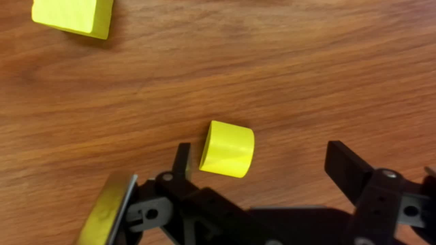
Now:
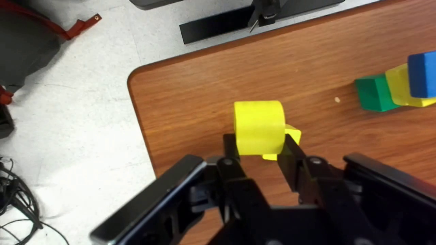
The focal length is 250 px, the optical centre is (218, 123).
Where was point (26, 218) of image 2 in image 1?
out of view
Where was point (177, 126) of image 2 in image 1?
out of view
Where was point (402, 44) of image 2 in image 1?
out of view
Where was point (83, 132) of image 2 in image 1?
out of view
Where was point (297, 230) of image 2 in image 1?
on the gripper
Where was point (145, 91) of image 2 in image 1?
out of view
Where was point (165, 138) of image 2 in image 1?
out of view
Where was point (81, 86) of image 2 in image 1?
out of view
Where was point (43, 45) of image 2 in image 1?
out of view
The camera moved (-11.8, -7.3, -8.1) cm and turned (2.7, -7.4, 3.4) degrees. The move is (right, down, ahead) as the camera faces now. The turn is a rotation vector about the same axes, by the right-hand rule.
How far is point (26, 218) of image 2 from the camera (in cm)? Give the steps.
Match in image 1: out of view, so can't triangulate
Depth by eye ≈ 105.1 cm
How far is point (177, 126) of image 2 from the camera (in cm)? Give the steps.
Match in image 1: out of view, so can't triangulate
Depth by eye ≈ 25.0 cm
